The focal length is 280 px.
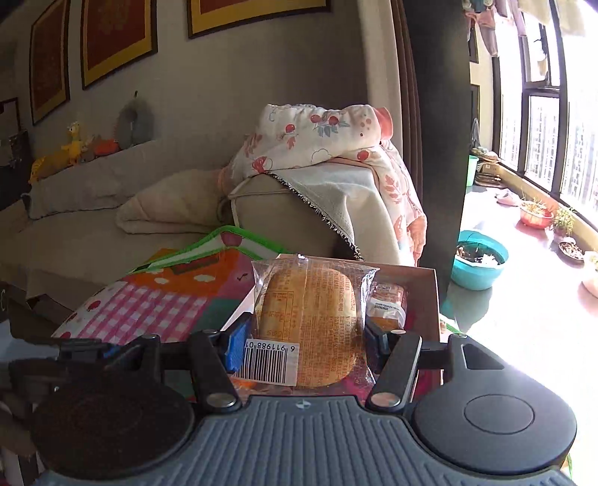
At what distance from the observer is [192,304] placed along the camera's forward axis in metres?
0.382

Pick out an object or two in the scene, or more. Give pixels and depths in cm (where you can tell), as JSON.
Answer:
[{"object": "cardboard box", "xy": [424, 295], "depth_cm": 30.7}, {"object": "wrapped bun", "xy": [310, 322]}, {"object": "play mat", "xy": [165, 299], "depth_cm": 39.4}]

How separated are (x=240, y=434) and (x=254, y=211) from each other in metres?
0.433

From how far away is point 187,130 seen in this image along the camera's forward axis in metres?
1.214

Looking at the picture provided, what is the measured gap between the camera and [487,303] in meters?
1.041

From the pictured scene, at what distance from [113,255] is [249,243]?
52.8cm

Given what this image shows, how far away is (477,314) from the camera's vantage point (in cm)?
100.4

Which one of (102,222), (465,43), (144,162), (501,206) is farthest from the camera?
(501,206)

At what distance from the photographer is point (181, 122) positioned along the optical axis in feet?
3.936

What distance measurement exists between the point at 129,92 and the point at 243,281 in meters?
1.495

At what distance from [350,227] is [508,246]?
162.9 centimetres

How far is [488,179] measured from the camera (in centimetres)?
246.6

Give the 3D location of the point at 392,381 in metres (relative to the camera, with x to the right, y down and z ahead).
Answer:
(0.023, 0.034, 0.065)

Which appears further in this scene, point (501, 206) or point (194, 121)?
point (501, 206)

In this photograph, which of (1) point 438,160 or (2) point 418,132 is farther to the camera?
(1) point 438,160

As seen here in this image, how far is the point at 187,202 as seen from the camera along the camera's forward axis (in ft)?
2.282

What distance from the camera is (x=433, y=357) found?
0.085 metres

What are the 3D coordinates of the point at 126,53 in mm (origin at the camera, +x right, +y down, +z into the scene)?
(-1000, -1126, 1025)
